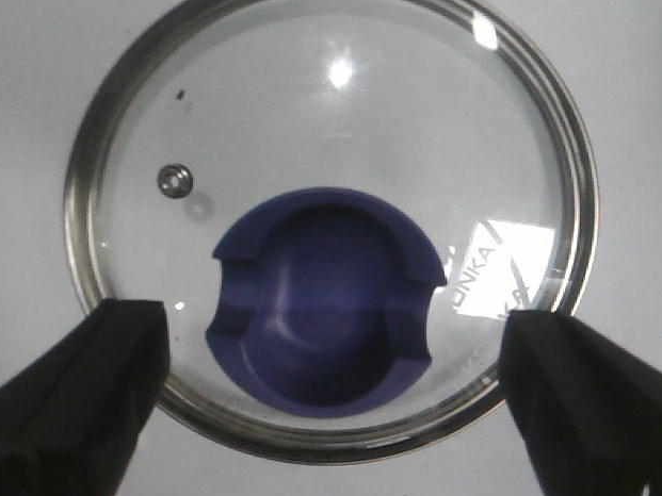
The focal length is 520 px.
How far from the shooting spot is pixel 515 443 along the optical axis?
0.205 meters

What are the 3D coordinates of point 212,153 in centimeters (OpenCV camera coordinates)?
(-3.8, -3.0, 16.8)

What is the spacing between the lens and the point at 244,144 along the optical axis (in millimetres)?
167

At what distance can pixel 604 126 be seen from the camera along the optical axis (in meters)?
0.166

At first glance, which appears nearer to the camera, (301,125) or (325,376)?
(325,376)

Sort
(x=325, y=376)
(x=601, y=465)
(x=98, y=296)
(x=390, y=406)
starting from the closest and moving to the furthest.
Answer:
(x=601, y=465)
(x=325, y=376)
(x=98, y=296)
(x=390, y=406)

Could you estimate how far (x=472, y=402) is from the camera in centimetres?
19.6

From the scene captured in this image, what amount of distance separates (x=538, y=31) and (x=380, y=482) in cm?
17.1

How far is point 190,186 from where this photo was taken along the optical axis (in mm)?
153

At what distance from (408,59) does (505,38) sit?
29 mm

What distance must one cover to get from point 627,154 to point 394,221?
10.0 centimetres

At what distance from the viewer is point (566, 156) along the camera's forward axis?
16.8 centimetres

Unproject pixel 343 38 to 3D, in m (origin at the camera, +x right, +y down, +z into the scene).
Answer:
(0.004, -0.063, 0.157)

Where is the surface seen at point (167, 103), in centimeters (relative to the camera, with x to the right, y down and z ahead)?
(-5.1, -4.5, 16.3)

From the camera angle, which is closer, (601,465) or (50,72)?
(601,465)

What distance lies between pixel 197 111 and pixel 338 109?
44mm

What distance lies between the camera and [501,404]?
0.197 meters

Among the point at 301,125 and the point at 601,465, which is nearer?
the point at 601,465

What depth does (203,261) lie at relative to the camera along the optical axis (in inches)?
7.08

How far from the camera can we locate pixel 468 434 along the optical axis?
203 millimetres

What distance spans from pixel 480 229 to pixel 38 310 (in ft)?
0.505

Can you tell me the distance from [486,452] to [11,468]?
178 millimetres

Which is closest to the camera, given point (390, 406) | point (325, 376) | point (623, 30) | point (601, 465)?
point (601, 465)
